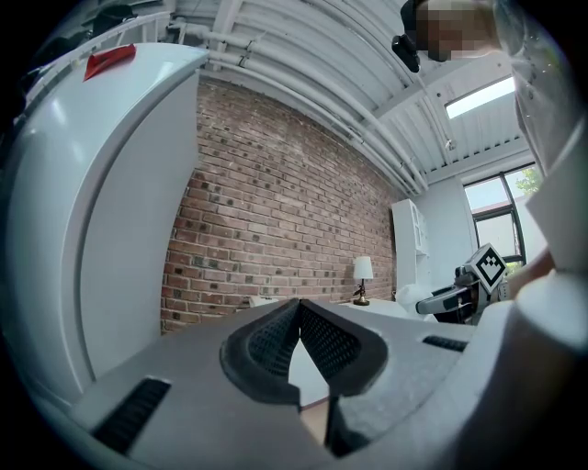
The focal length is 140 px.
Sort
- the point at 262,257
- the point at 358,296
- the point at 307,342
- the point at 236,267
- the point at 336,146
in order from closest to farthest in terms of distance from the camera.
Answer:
the point at 307,342
the point at 236,267
the point at 262,257
the point at 358,296
the point at 336,146

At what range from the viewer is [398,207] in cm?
154.1

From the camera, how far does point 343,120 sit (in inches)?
46.53

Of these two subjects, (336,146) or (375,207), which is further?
(375,207)

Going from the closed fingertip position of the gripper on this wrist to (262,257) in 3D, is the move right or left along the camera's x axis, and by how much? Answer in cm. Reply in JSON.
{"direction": "left", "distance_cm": 19.6}

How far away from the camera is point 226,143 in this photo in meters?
0.753

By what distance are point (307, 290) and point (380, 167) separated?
206.4 cm

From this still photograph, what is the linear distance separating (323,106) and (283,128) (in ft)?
1.689

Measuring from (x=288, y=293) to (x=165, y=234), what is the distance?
0.711 m

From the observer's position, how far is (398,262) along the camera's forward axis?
142.3cm

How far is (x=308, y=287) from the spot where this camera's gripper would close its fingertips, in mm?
832

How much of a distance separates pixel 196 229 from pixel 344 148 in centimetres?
165.9

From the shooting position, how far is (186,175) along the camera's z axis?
1.720 feet

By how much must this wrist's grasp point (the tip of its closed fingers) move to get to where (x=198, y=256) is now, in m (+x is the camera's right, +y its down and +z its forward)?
(-0.487, 0.066, 0.493)

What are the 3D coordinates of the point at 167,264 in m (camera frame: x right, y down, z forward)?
(-0.613, 0.155, 0.517)

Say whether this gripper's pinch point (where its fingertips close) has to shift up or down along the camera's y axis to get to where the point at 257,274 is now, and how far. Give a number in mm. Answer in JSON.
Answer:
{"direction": "down", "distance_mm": 177}

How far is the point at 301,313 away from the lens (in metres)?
0.095

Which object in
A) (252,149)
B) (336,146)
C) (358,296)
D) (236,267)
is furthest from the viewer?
(336,146)

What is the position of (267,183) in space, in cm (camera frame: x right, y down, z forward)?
(-17.9, -32.1, 86.0)

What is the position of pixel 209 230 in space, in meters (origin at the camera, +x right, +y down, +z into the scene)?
(-0.445, -0.009, 0.647)

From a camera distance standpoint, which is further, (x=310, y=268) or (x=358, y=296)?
(x=358, y=296)

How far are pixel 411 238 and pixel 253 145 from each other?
1.841m

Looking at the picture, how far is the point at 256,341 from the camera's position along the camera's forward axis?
54mm

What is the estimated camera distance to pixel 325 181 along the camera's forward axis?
1.131 metres

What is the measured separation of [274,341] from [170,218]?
660 millimetres

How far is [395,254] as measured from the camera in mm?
1589

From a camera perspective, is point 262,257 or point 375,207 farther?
point 375,207
